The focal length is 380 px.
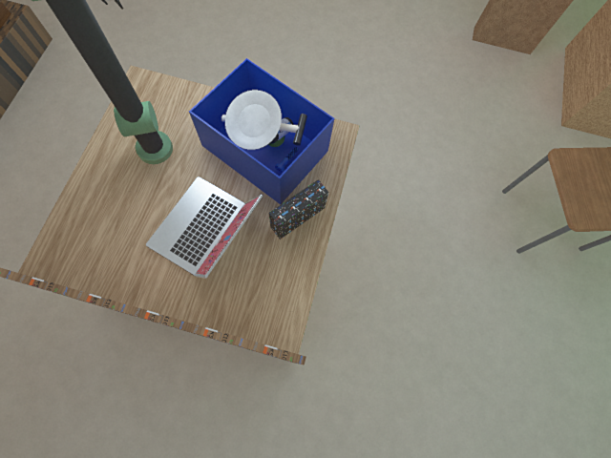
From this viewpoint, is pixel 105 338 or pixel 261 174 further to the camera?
pixel 105 338

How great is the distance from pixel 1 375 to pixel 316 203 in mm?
1810

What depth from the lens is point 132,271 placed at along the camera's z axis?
4.361 feet

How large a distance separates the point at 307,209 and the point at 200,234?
40.3 cm

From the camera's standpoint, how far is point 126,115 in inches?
48.18

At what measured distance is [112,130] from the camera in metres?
1.508

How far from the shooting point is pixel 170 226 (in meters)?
1.377

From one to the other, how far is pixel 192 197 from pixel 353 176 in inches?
46.03

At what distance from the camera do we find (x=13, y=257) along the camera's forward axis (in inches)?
80.98

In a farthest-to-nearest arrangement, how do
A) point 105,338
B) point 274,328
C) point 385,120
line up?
point 385,120 > point 105,338 > point 274,328

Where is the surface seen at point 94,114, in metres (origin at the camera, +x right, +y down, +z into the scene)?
(-1.317, -0.717, 2.372)

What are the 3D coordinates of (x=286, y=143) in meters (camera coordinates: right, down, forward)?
(-0.075, -0.342, 1.524)

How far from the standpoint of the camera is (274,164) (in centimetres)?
149.0

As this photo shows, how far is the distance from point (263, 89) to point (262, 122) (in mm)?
213

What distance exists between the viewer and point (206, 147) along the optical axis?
4.858 feet

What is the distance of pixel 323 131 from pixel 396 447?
154.7cm

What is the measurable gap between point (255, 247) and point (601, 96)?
2251 mm

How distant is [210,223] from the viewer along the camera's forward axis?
4.551 ft

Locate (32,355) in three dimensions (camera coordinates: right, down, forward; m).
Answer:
(-1.361, 0.632, 1.901)

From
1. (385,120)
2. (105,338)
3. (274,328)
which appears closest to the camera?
(274,328)

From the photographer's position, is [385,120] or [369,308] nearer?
[369,308]

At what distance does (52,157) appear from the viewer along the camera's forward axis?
2.260m
